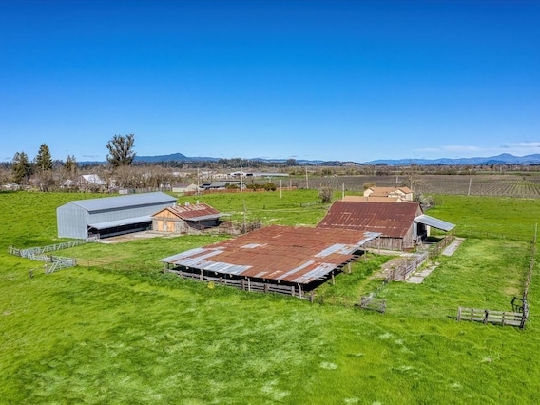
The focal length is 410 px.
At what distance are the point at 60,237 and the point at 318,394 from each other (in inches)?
1780

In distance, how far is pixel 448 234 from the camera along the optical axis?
4903 centimetres

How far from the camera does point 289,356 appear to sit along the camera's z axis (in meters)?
19.0

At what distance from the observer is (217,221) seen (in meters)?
57.7

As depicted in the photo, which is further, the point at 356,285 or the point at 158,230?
the point at 158,230

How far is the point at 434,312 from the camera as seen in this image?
23483 mm

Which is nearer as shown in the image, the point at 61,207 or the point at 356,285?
the point at 356,285

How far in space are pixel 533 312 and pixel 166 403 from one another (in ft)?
68.2

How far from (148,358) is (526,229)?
50.5 metres

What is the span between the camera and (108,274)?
3309cm

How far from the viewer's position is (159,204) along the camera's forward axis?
60412 millimetres

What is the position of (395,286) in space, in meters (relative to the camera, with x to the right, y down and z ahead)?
(8.75, 5.85, 28.49)

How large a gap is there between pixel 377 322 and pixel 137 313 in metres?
14.2

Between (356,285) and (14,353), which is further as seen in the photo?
(356,285)

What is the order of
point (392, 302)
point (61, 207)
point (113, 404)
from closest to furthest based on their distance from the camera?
point (113, 404) < point (392, 302) < point (61, 207)

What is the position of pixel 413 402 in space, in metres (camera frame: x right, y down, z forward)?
(5.36, 7.50, 15.36)

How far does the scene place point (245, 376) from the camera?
17620mm

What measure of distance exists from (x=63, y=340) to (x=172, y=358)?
700 centimetres

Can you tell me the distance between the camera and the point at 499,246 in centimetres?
4213

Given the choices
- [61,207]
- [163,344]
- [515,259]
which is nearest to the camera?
[163,344]

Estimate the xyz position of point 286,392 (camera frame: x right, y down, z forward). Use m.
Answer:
(0.66, 7.52, 16.30)

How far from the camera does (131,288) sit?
2947 centimetres

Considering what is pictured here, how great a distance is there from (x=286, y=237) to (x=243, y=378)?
21976mm
